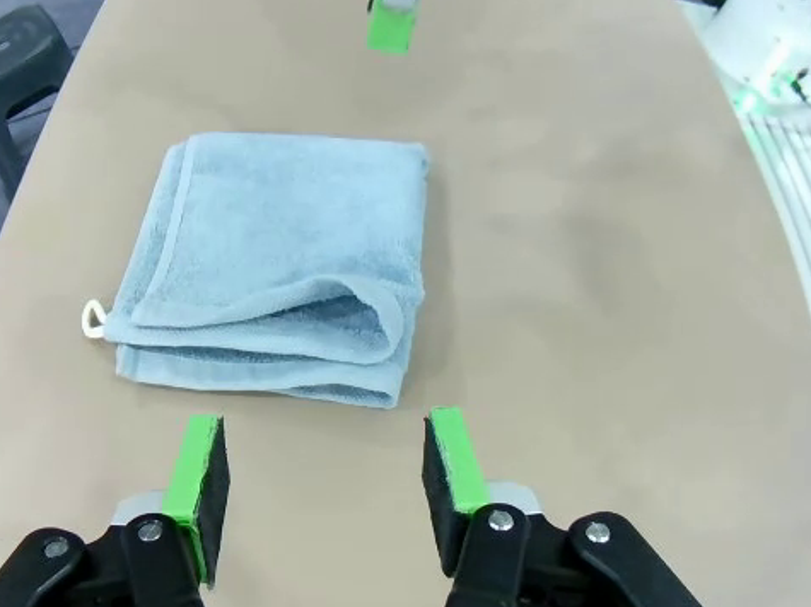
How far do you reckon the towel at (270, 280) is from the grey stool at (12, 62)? 1179 mm
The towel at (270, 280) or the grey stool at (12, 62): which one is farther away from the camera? the grey stool
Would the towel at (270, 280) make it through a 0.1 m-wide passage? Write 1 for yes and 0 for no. 0
